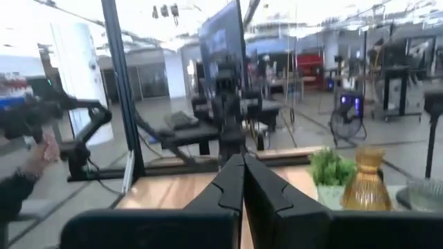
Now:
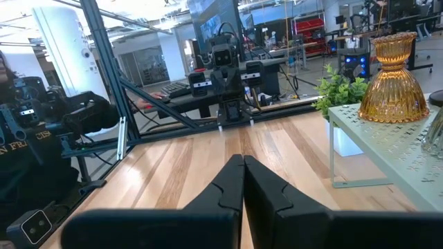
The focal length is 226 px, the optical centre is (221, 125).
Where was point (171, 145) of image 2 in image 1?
[174, 184]
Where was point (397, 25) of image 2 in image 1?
[390, 74]
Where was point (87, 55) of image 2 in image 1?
[94, 67]
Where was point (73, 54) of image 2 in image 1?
[80, 65]
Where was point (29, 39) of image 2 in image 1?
[38, 44]
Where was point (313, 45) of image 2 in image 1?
[312, 79]
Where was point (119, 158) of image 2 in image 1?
[124, 191]
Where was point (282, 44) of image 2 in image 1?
[282, 75]
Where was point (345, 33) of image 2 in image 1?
[342, 73]
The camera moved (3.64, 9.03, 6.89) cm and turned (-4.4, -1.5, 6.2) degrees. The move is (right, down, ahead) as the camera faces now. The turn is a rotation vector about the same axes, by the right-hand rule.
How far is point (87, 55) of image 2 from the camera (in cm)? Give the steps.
In image 1: (94, 67)
Lens distortion: small
With the camera's turn undone = (94, 67) rotated by (4.4, 1.5, -6.2) degrees = (93, 63)
Shift in y = 63 - 55 = 8 px, too small to triangulate
Depth by eye ≈ 351.5 cm
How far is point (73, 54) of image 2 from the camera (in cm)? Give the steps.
In image 1: (80, 65)
Lens distortion: small
With the camera's turn undone = (80, 65) rotated by (4.4, 1.5, -6.2) degrees = (79, 63)
Shift in y = 63 - 54 = 9 px, too small to triangulate
Depth by eye ≈ 345.1 cm
